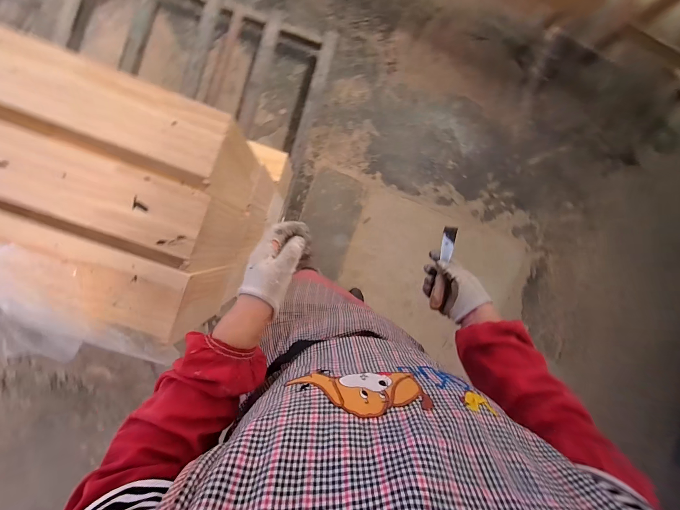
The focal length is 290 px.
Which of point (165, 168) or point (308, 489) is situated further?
point (165, 168)

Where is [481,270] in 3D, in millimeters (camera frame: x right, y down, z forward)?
(823, 89, 1675)

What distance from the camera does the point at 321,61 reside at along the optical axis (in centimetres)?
128.6

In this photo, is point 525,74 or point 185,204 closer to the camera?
point 185,204

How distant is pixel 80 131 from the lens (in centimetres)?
39.2

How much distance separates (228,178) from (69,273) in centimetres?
25.3

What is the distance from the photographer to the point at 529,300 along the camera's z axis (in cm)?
169.5

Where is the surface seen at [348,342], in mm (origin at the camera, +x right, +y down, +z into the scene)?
(10, 110, 364)

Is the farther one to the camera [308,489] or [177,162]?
[177,162]

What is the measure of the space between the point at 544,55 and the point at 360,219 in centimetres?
159.5

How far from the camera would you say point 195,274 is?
438 millimetres

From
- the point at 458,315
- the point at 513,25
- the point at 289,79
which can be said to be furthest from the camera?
the point at 513,25

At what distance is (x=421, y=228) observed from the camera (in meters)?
1.437

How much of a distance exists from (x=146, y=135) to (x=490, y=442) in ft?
1.744

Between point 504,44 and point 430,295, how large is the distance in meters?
1.874

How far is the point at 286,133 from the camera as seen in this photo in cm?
144.4

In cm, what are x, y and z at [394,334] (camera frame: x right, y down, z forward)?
(9.1, 13.2, 48.3)

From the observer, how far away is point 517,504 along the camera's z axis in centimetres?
19.3

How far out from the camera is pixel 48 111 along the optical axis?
0.387m

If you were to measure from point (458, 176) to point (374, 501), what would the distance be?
5.580 feet

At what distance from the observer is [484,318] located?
0.468 meters

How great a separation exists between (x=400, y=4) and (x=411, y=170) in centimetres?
84.1

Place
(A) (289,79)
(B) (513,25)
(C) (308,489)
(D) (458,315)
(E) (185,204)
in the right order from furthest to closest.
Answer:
1. (B) (513,25)
2. (A) (289,79)
3. (D) (458,315)
4. (E) (185,204)
5. (C) (308,489)
